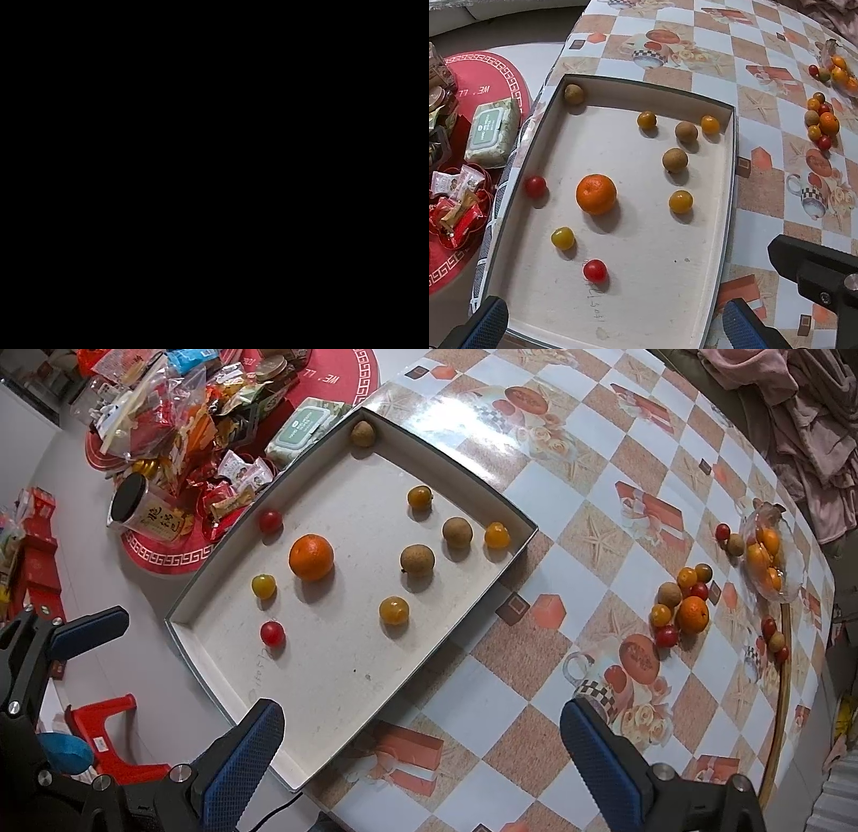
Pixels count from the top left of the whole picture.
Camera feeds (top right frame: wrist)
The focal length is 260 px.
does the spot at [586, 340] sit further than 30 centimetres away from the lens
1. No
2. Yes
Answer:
1
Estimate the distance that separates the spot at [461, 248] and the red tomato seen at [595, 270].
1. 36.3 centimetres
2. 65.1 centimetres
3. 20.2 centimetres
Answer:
1
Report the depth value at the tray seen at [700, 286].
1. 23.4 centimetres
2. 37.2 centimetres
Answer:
1
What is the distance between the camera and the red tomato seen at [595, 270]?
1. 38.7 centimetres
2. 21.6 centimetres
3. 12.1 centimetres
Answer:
2
